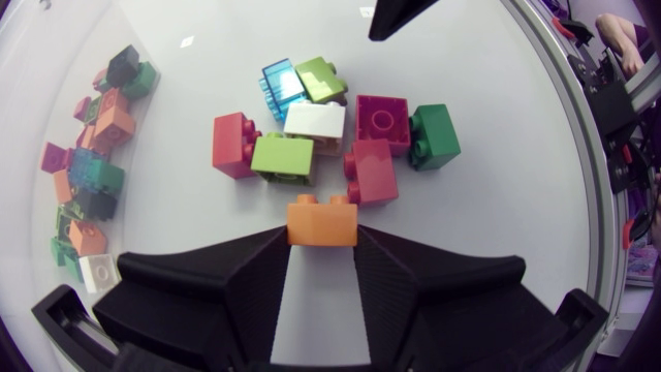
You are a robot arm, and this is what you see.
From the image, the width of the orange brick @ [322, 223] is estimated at 1.9 cm.
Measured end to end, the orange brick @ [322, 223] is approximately 3.2 cm.
